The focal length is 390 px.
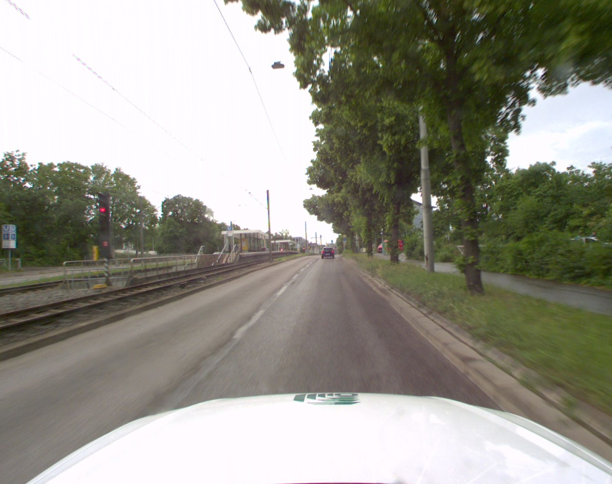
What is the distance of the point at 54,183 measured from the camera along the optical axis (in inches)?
2053

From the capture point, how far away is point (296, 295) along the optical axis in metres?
12.6

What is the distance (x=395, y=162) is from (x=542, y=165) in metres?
32.9

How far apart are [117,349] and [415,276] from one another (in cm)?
966

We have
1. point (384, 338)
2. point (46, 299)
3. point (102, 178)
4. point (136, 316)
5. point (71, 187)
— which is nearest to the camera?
point (384, 338)

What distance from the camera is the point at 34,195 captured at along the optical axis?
48.2m

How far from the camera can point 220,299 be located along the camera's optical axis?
12390 millimetres

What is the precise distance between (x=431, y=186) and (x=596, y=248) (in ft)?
23.8

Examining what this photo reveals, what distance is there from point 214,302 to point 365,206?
19.8 meters

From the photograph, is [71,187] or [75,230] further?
[75,230]

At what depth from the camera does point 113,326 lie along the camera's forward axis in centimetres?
828

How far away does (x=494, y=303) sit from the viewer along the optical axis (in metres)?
6.43

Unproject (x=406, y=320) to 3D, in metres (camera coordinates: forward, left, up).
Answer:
(7.89, -2.06, -1.57)

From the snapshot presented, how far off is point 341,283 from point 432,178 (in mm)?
5877

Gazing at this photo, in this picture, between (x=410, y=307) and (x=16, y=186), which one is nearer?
(x=410, y=307)

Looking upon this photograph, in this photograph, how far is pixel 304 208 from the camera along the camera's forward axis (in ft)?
168

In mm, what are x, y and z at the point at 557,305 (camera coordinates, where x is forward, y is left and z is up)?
(6833, -4491, -1119)

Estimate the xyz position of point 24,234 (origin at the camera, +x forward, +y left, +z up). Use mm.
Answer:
(49638, 34414, 950)

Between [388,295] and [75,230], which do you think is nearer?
[388,295]

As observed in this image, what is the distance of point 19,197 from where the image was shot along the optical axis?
156 ft

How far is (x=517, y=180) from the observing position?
4429cm

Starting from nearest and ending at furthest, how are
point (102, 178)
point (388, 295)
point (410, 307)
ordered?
point (410, 307) < point (388, 295) < point (102, 178)

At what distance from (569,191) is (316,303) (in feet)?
108
